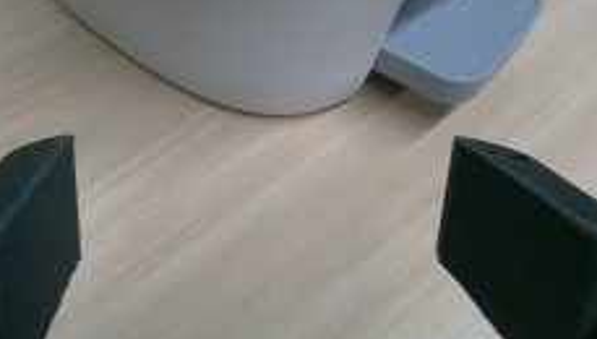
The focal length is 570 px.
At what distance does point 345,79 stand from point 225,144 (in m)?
0.047

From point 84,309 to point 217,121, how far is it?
0.265 feet

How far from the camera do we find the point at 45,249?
0.079 metres

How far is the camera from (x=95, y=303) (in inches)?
6.25

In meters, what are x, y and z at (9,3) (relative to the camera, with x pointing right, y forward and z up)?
(-0.122, 0.221, 0.070)

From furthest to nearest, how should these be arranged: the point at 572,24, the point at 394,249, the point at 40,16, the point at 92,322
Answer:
the point at 572,24
the point at 40,16
the point at 394,249
the point at 92,322

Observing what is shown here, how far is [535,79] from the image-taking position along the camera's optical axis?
24.3cm

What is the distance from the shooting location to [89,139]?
19.0 cm

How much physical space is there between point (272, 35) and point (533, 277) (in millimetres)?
111

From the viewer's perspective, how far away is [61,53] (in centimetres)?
21.0

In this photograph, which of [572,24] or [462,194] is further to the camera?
[572,24]

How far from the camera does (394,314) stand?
174 millimetres

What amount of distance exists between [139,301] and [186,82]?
0.263ft

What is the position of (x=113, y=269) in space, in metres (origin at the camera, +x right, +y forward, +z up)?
(-0.056, 0.165, -0.030)

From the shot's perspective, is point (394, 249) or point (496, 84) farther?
point (496, 84)

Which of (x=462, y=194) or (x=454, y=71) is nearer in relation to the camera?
(x=462, y=194)

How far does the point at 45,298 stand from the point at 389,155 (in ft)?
0.485

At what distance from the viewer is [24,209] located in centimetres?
7.1

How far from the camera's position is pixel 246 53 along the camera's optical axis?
0.180 metres

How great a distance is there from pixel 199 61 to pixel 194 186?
43 millimetres

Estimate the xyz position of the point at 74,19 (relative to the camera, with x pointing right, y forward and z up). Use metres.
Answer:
(-0.093, 0.221, 0.062)

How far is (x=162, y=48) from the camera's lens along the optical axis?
7.56 inches

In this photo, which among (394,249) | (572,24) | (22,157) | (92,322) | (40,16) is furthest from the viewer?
(572,24)
